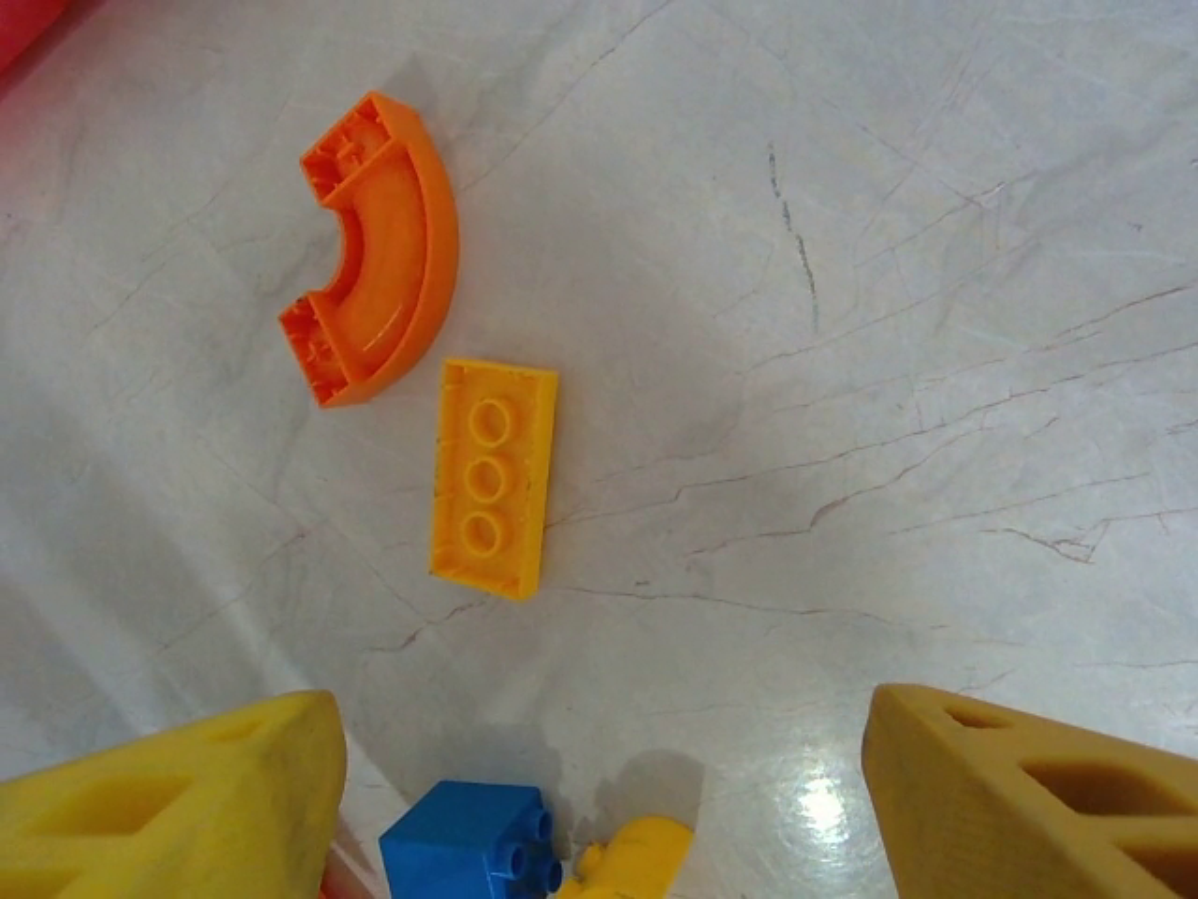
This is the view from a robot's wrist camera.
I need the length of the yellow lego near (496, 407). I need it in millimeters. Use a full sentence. At its longest, the yellow lego near (496, 407) measures roughly 63 millimeters.
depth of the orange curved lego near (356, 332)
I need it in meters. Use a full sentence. Along the camera's viewing axis, the orange curved lego near (356, 332) is 0.214 meters out.
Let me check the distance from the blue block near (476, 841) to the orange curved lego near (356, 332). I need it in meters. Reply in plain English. Straight-line distance, the blue block near (476, 841) to the orange curved lego near (356, 332): 0.148 meters.
